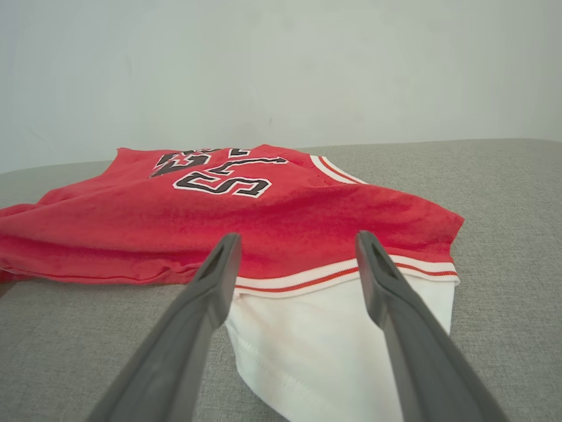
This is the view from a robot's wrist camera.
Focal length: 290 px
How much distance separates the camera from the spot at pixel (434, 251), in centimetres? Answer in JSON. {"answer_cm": 19.8}
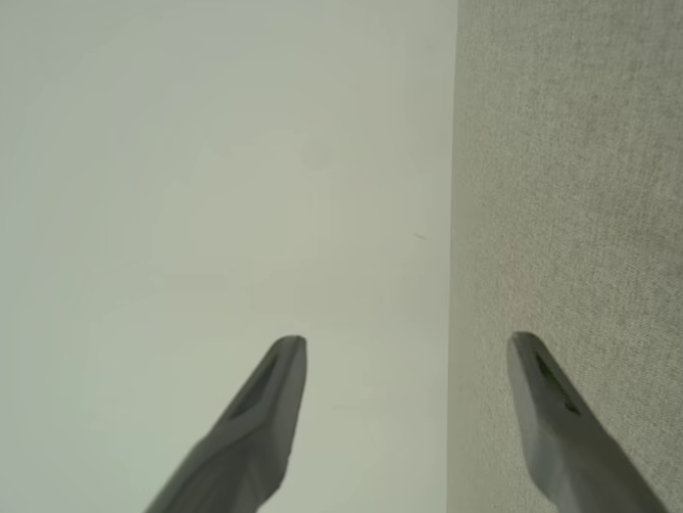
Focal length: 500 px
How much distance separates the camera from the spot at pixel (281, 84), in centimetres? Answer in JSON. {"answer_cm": 59.4}
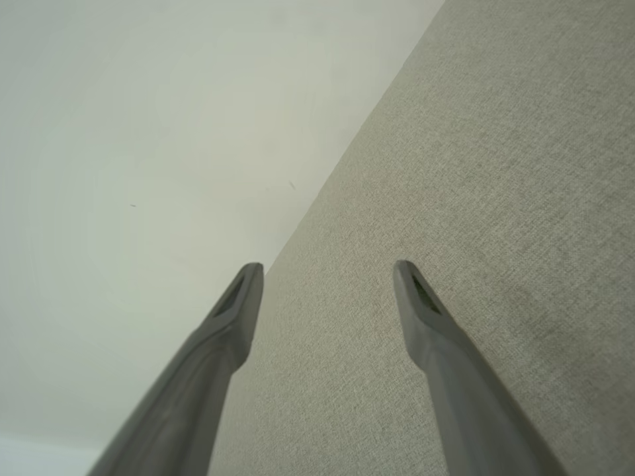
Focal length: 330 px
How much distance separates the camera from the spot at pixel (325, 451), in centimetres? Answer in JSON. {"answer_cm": 21.8}
